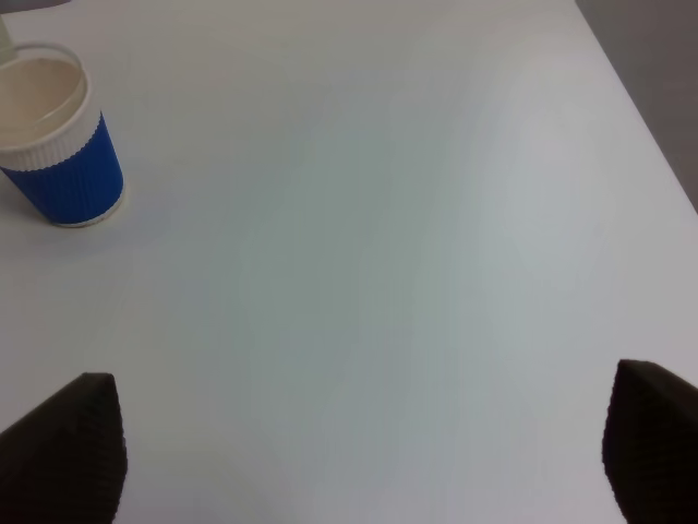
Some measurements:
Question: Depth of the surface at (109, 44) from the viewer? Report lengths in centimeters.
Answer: 57.5

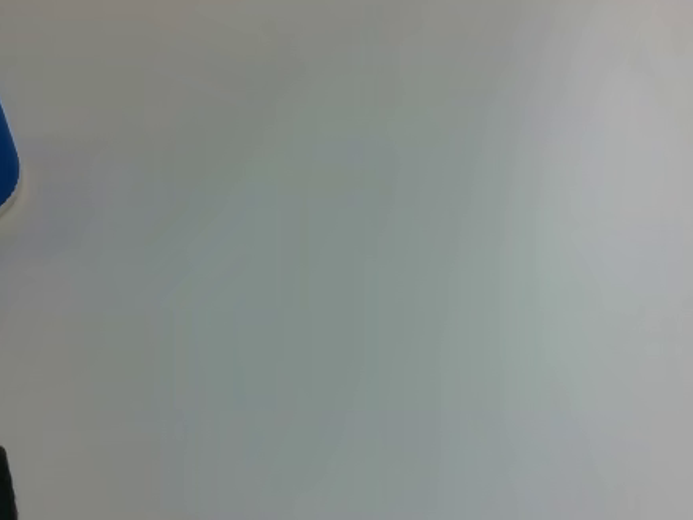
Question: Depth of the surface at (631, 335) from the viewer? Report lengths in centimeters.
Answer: 40.0

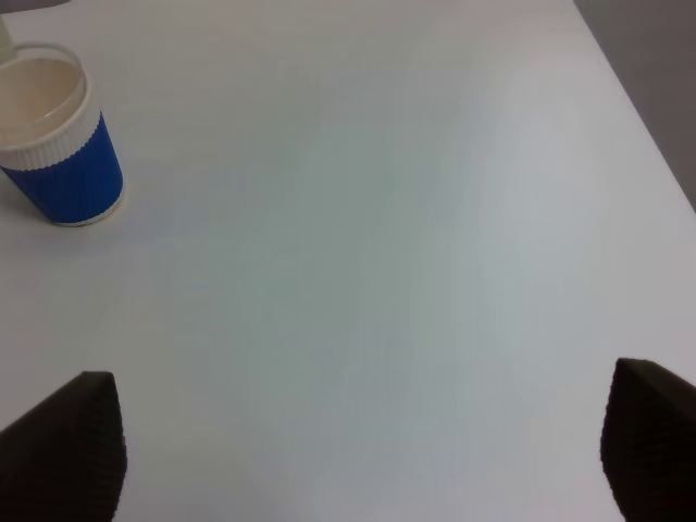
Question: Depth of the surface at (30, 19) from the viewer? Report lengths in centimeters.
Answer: 60.2

